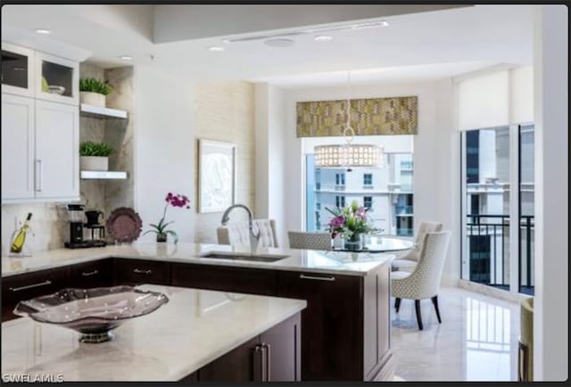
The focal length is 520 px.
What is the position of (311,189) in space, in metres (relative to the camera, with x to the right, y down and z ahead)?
(0.42, -0.06, 8.38)

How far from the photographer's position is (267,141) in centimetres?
771

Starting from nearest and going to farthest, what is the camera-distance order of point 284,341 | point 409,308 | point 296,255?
point 284,341 < point 296,255 < point 409,308

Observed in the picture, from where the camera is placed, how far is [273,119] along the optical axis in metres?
7.88

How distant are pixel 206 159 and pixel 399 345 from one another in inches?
130

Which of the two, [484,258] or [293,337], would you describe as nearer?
[293,337]

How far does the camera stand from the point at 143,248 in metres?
4.49

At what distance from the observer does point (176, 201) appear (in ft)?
16.7

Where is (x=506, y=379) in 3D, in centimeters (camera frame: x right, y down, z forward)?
(165, 139, 389)

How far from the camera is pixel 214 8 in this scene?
3.89m

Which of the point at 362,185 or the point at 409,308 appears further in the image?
the point at 362,185

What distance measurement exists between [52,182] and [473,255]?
5.58 meters

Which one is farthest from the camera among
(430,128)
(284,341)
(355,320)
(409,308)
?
(430,128)

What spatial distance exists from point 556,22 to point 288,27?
80.0 inches

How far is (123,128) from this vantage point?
5.08 metres

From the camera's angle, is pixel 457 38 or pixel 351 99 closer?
pixel 457 38

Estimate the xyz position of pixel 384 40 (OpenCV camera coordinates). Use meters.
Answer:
(0.76, -1.18, 4.00)

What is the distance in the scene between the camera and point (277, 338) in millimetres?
2184

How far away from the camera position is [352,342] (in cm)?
329

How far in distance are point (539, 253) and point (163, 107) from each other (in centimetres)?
421

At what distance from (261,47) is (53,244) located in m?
2.49

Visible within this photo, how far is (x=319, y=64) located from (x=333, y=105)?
10.2 ft

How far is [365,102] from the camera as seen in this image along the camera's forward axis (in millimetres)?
7766
